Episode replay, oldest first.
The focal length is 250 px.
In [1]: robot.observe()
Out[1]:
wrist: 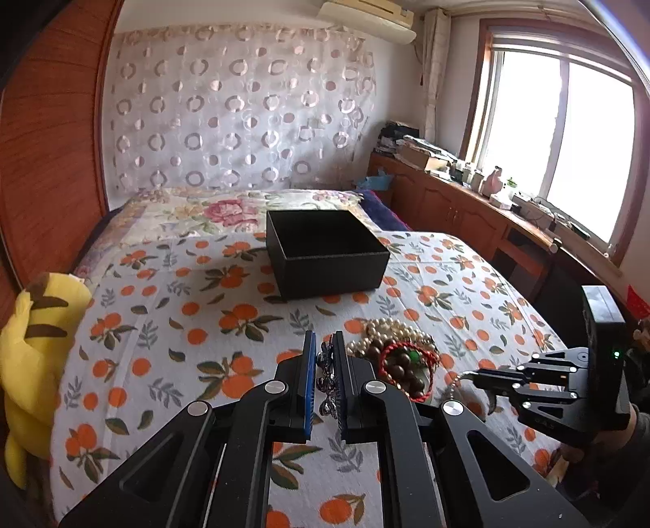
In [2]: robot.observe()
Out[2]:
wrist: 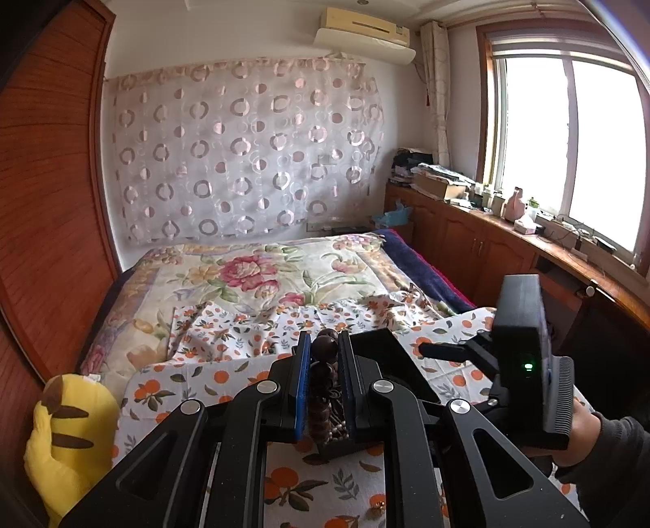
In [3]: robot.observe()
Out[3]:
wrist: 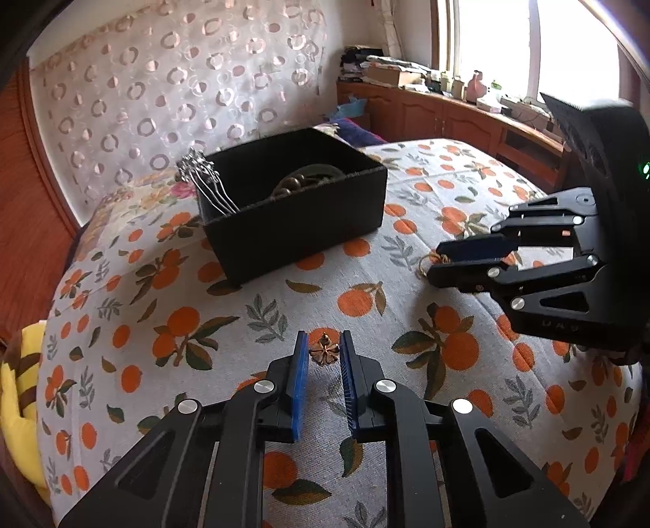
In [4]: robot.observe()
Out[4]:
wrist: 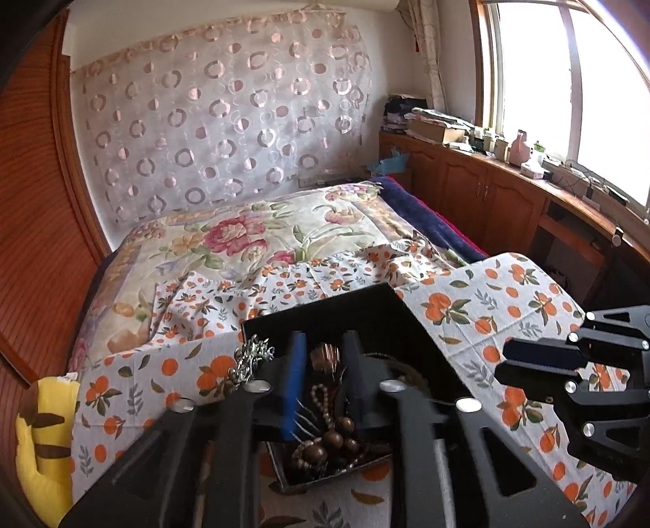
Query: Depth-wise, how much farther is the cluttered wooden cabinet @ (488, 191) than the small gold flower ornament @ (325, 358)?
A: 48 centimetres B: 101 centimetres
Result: B: 101 centimetres
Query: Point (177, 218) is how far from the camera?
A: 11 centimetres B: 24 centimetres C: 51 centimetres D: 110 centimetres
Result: D: 110 centimetres
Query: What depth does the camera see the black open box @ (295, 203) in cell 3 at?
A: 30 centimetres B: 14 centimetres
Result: B: 14 centimetres
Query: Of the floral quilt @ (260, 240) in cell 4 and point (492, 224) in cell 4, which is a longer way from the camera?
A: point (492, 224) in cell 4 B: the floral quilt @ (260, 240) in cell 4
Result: A: point (492, 224) in cell 4
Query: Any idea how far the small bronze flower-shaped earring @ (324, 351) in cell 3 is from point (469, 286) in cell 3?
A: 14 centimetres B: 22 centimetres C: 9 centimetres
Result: C: 9 centimetres
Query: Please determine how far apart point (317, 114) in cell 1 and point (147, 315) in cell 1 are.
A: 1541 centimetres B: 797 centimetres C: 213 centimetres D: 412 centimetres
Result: C: 213 centimetres
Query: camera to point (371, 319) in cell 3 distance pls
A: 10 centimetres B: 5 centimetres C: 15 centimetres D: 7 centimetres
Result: C: 15 centimetres
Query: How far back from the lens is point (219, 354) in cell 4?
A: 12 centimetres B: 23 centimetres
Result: B: 23 centimetres
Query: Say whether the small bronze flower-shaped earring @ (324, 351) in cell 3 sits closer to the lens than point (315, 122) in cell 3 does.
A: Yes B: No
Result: A: Yes
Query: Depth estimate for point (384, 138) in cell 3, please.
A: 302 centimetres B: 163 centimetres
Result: B: 163 centimetres
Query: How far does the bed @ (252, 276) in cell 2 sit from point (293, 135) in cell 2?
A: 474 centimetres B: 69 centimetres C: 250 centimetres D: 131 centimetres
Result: D: 131 centimetres
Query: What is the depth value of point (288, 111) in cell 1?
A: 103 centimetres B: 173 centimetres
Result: B: 173 centimetres
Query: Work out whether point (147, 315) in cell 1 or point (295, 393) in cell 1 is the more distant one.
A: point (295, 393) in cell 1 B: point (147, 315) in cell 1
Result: B: point (147, 315) in cell 1
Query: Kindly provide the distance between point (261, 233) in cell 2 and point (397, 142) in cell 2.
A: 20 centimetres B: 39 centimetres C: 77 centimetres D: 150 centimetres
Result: D: 150 centimetres
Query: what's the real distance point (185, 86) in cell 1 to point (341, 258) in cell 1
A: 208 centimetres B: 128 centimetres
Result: A: 208 centimetres
